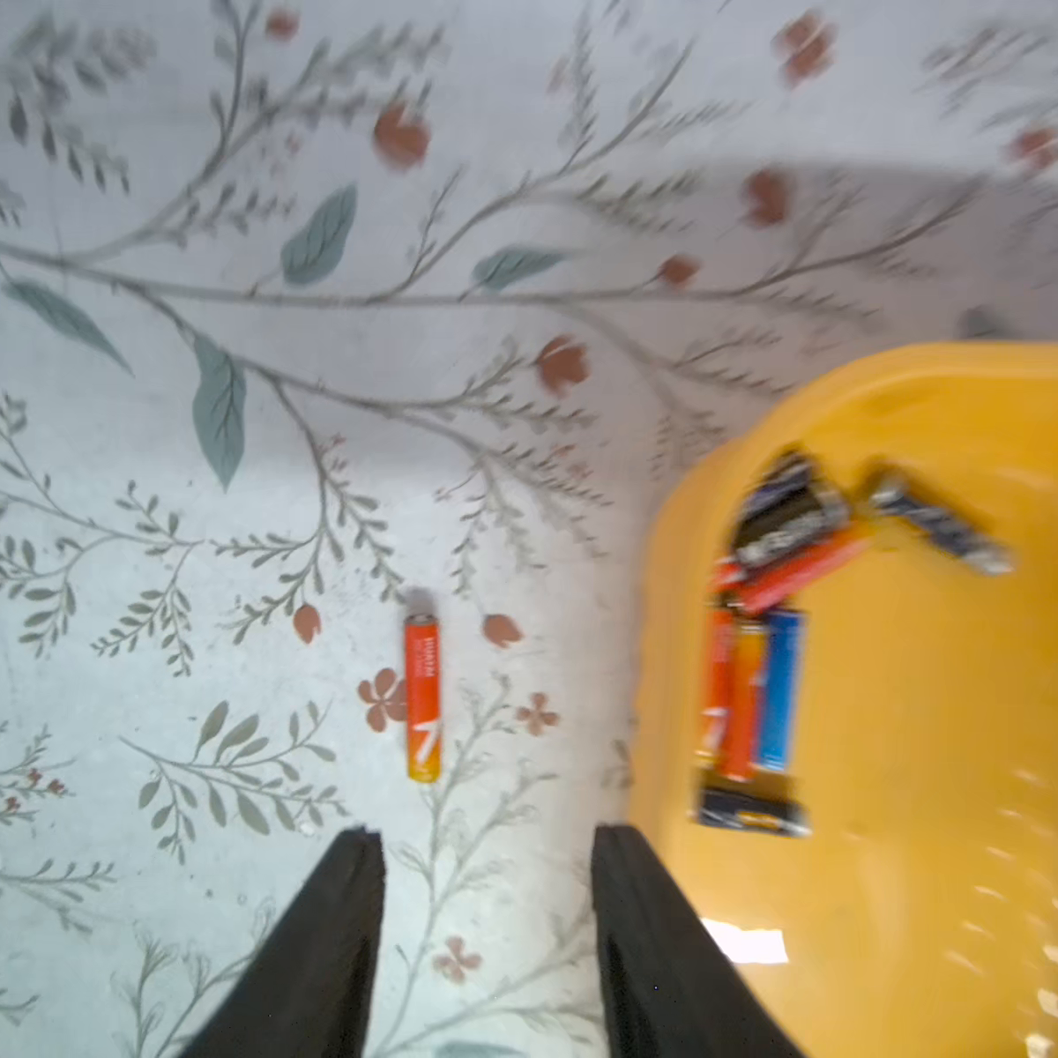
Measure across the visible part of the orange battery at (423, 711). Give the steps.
Real size ≈ 4.5 cm
Edges: (421, 614), (425, 783)
Size in pixels = sqrt((425 - 421)^2 + (783 - 614)^2) = 169 px
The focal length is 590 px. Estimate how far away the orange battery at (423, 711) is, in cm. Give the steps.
Distance from the camera = focal length * real size / size in pixels = 590 * 4.5 / 169 = 15.7 cm
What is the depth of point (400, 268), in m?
0.165
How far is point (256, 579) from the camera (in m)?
0.170
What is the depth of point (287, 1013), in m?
0.059
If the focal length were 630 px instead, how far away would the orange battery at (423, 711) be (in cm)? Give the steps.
Distance from the camera = focal length * real size / size in pixels = 630 * 4.5 / 169 = 16.8 cm
